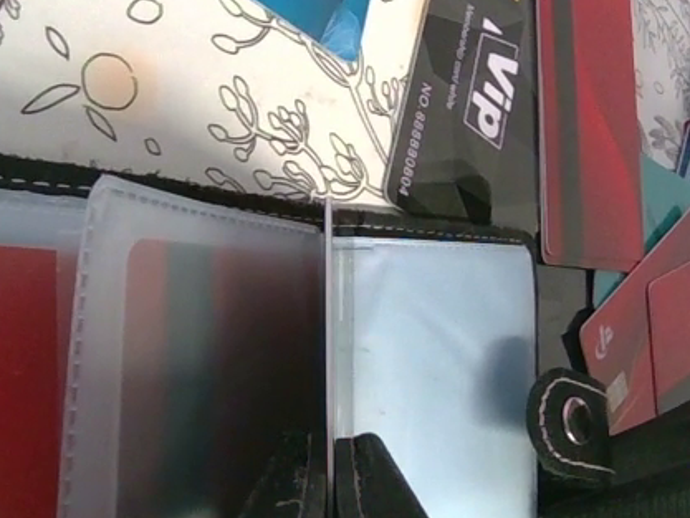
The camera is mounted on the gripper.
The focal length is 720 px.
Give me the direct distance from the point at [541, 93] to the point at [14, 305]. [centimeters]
Around 14.5 cm.
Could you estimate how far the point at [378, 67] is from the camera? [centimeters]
Roughly 15.0 cm from the viewpoint.
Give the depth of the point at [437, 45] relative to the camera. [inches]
Depth: 6.4 in.
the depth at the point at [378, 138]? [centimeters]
The camera is 14.9 cm from the point at [378, 138].
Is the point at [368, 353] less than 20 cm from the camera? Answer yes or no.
Yes
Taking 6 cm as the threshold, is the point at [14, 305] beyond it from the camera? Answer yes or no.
Yes
